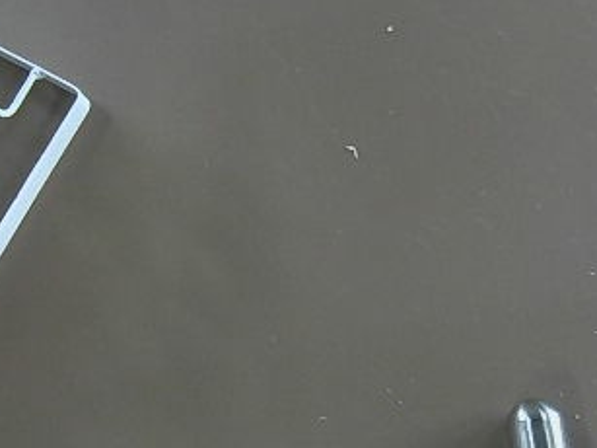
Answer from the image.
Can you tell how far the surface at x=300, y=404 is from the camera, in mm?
402mm

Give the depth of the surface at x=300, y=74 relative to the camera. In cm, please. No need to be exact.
44cm

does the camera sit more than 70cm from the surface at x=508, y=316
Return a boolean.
False

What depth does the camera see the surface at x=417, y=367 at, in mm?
400mm

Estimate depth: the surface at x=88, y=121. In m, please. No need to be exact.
0.44m

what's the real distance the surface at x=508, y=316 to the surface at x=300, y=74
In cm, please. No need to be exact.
15cm

